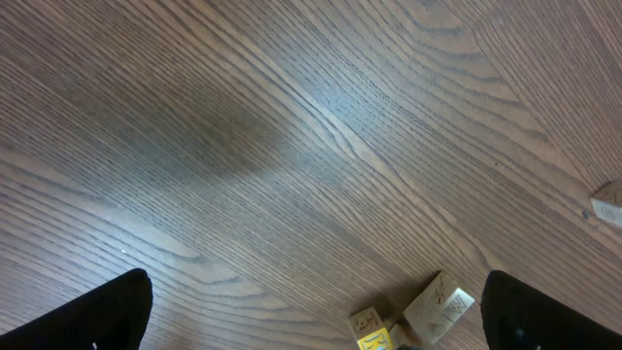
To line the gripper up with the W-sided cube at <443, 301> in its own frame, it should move 126 millimeters right and 169 millimeters down.
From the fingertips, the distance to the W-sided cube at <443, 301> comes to 257 millimeters.
